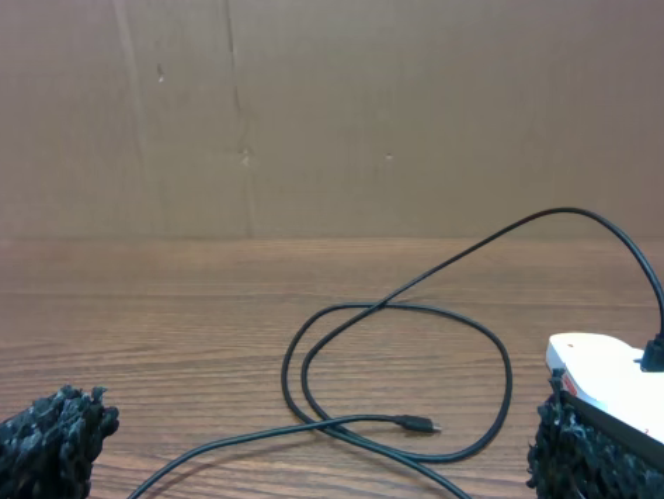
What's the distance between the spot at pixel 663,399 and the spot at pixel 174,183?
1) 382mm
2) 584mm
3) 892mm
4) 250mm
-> 2)
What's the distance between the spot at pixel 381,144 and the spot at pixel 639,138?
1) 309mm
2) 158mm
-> 1)
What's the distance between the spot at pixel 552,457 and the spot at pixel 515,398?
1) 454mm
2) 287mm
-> 2)
